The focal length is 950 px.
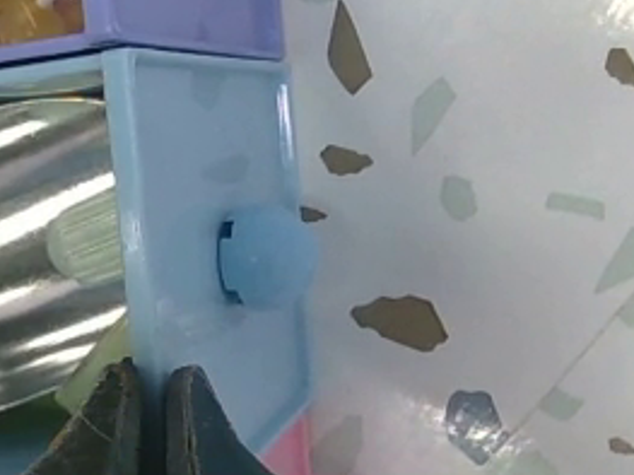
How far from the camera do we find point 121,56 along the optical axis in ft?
0.431

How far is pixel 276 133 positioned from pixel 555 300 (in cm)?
6.3

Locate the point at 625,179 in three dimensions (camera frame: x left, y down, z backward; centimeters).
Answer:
(-5.6, -1.1, -18.7)

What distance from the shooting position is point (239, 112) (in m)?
0.171

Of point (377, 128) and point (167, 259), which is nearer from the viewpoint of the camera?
point (167, 259)

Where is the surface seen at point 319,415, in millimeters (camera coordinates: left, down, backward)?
(0, 39, -211)

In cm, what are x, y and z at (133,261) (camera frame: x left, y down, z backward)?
(2.6, 0.3, -13.4)

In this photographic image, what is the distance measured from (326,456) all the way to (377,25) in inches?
3.66

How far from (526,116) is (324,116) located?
4.0 cm

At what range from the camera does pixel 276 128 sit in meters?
0.190

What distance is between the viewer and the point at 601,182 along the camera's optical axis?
0.619 feet

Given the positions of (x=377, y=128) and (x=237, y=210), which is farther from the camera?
(x=377, y=128)

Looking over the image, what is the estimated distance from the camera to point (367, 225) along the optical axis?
202 millimetres

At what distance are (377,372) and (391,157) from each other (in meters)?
0.046

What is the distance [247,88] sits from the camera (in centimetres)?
17.5

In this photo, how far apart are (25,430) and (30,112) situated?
6.5 cm

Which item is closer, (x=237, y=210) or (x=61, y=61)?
(x=61, y=61)

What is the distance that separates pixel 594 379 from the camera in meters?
0.194

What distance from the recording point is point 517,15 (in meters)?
0.189

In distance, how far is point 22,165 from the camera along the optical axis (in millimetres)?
166

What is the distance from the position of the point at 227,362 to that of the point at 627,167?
8.4 centimetres

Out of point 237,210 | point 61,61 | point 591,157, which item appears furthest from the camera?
point 591,157

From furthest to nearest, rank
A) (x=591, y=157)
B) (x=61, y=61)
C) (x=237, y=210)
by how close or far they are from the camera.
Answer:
(x=591, y=157) → (x=237, y=210) → (x=61, y=61)
